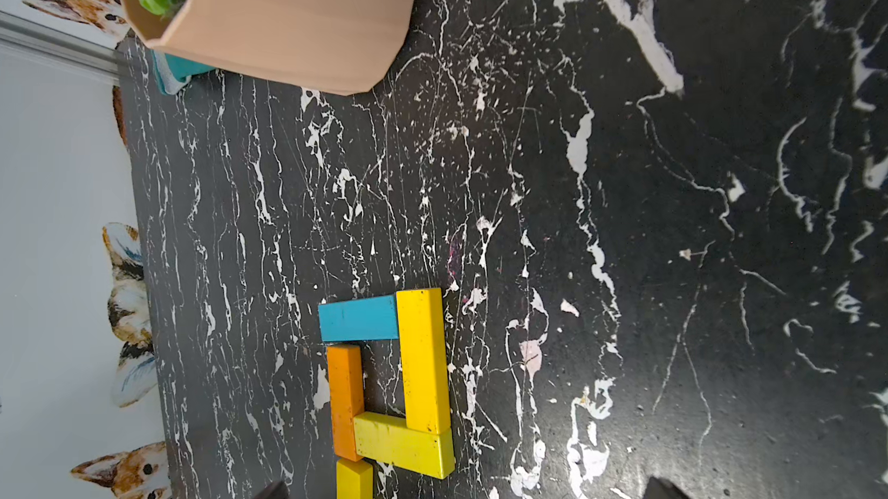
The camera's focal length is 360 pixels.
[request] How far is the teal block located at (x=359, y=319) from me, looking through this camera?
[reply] 10.9 in
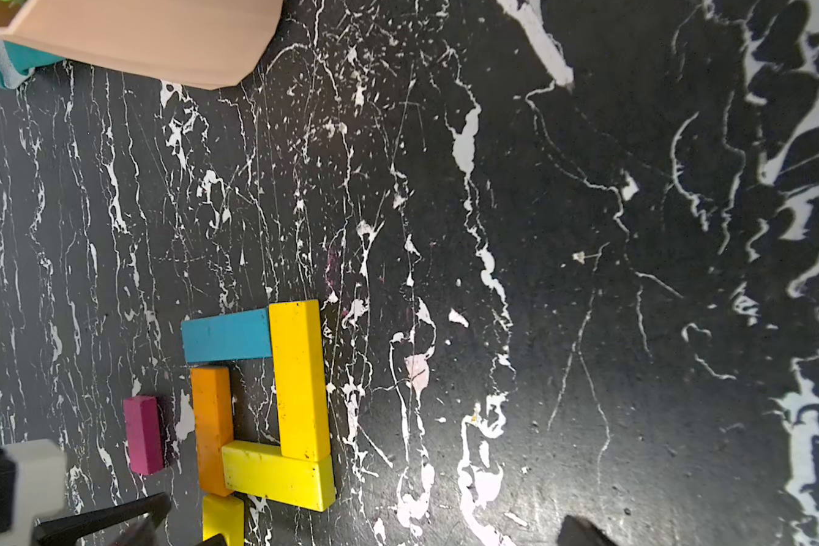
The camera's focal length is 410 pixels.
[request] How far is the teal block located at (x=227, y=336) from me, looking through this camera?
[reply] 11.1 in
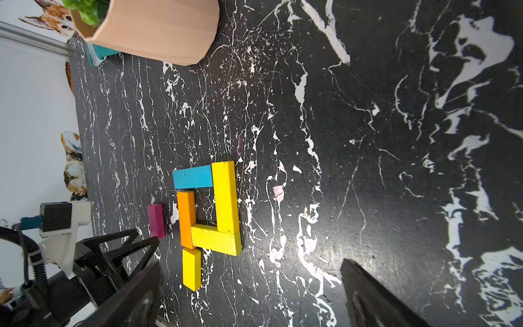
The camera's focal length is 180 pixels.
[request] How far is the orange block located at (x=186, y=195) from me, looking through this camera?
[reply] 11.5 in
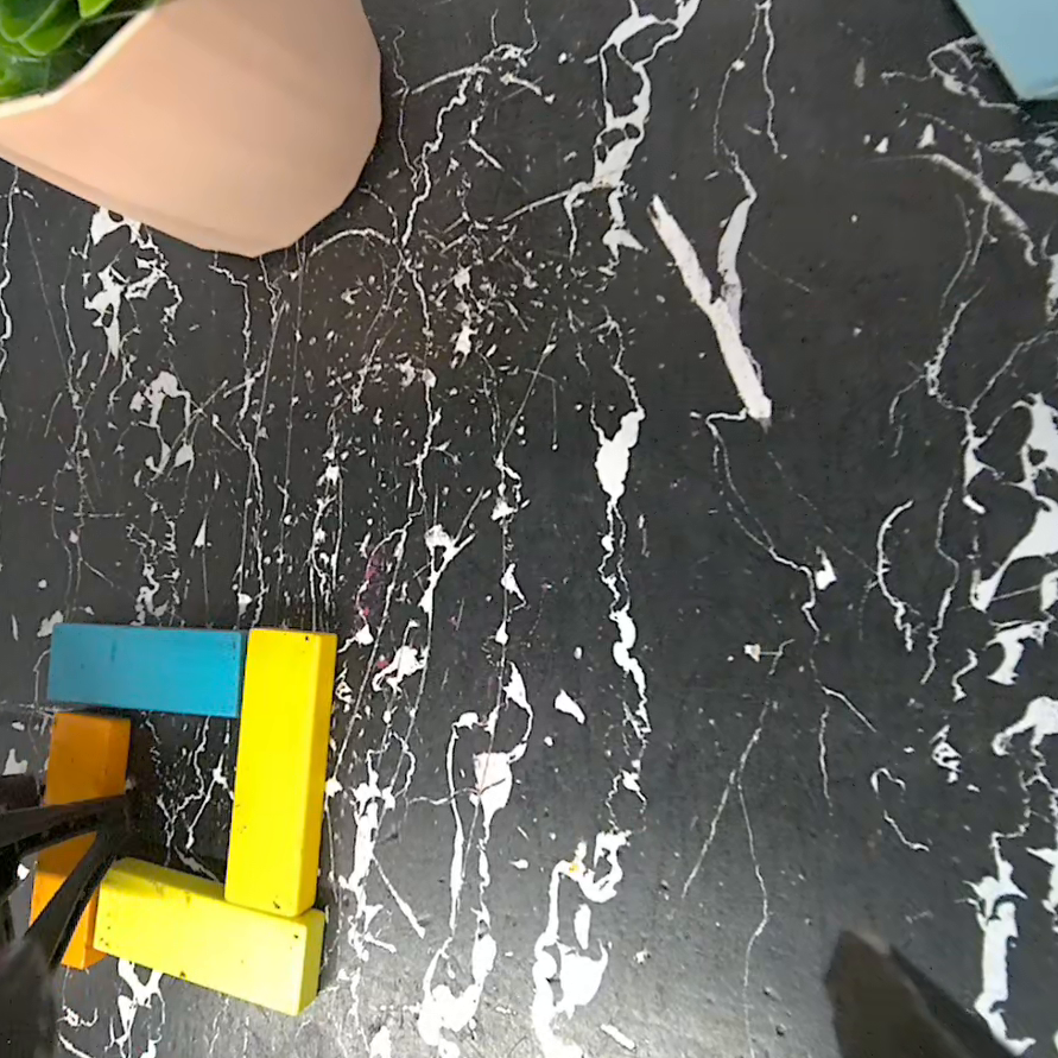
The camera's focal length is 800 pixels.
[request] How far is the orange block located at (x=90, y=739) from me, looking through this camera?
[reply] 12.2 in
